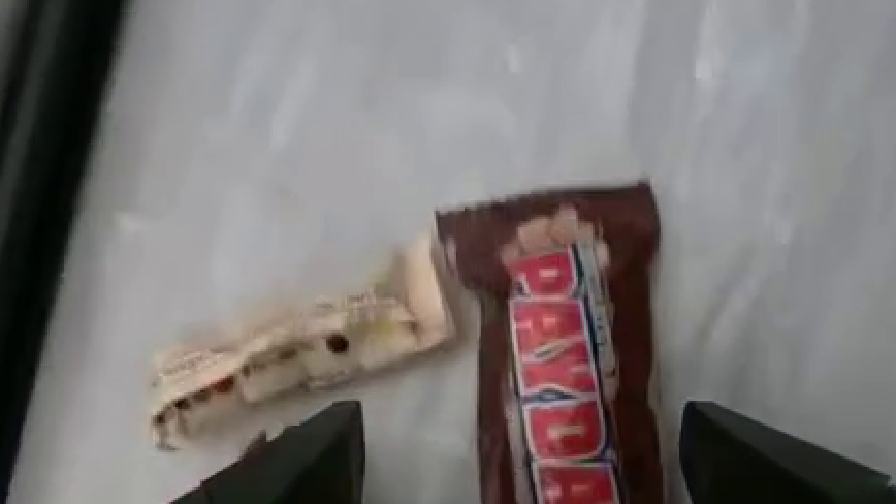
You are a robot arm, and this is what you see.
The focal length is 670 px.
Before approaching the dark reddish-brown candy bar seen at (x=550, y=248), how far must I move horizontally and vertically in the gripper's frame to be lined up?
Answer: 0.2 inches right, 1.1 inches up.
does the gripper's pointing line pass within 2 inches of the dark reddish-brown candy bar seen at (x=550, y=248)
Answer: Yes.
